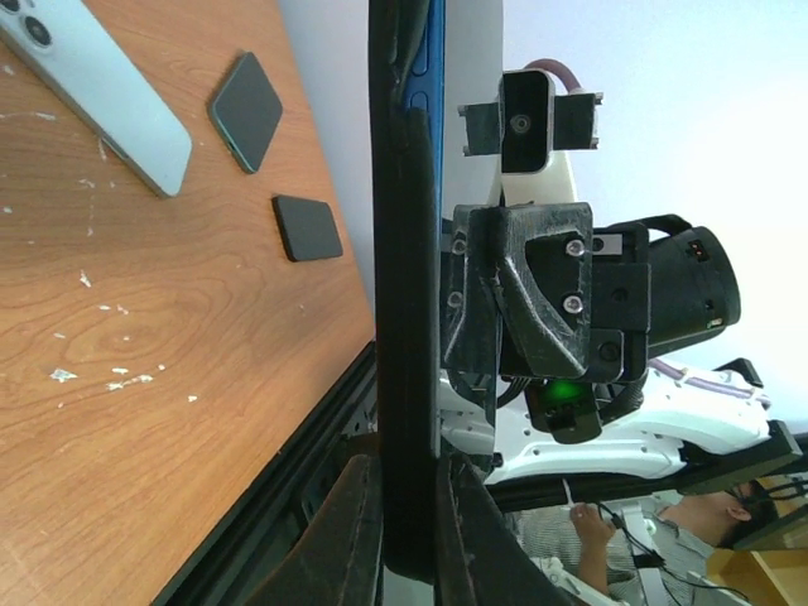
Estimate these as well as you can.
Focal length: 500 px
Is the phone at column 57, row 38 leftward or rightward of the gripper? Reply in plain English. Compared with the jaws, the phone at column 57, row 38 is off to the left.
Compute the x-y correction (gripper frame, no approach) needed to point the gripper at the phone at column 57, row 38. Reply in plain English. Aligning the claw with the phone at column 57, row 38 in the end effector's frame takes 194 mm left and 92 mm up.
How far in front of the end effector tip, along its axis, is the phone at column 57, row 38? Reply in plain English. The remaining forward travel before the fingers are even with the phone at column 57, row 38 is 233 mm.
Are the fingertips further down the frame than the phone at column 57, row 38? Yes.
